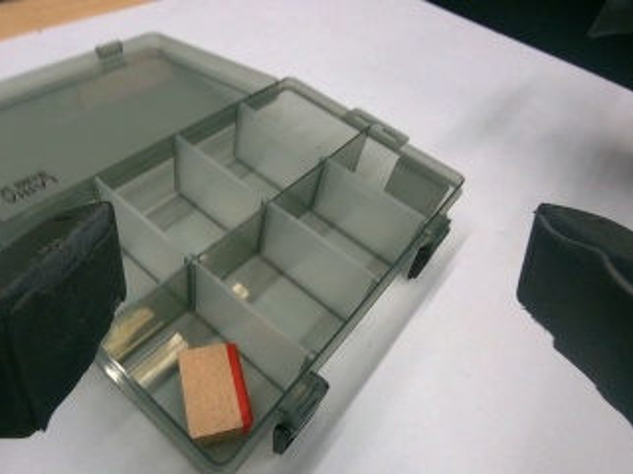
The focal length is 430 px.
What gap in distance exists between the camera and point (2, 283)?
5.8 cm

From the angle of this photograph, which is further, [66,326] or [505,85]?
[505,85]

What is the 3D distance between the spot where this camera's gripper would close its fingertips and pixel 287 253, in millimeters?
105

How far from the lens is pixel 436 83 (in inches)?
15.79

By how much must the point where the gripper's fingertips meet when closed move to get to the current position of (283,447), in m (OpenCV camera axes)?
(-0.016, 0.078, 0.050)

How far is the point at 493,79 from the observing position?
1.406 ft

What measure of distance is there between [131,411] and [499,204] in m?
0.26

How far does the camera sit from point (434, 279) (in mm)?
250

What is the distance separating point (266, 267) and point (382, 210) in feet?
0.23

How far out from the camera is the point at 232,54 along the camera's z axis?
1.203 feet

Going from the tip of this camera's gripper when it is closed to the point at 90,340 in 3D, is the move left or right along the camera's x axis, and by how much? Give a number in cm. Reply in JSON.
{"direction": "left", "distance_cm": 4.5}

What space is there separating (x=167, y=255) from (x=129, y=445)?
77 mm

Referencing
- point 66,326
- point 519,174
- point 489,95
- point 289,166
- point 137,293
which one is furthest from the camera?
point 489,95

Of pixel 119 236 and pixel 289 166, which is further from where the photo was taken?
pixel 289 166

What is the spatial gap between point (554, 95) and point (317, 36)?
0.785 feet

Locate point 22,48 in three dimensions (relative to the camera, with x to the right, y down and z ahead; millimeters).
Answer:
(-226, -145, 314)

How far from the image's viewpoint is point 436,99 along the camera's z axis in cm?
38.2

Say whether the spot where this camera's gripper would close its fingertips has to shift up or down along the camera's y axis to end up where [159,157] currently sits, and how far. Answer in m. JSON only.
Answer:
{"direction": "up", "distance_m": 0.044}

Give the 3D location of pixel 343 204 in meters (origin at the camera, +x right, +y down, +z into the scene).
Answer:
(0.015, -0.018, 0.244)

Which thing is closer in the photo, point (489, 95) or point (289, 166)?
point (289, 166)

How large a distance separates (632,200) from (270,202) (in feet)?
0.98

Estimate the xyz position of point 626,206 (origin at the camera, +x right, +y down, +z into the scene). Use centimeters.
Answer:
(23.2, -2.3, 33.6)

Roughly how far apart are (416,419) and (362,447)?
29 mm

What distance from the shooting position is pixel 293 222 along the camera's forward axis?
19.9cm

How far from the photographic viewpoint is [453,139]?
0.35 meters

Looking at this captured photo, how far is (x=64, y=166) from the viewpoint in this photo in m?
0.24

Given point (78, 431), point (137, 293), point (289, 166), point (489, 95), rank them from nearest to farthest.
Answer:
1. point (78, 431)
2. point (137, 293)
3. point (289, 166)
4. point (489, 95)
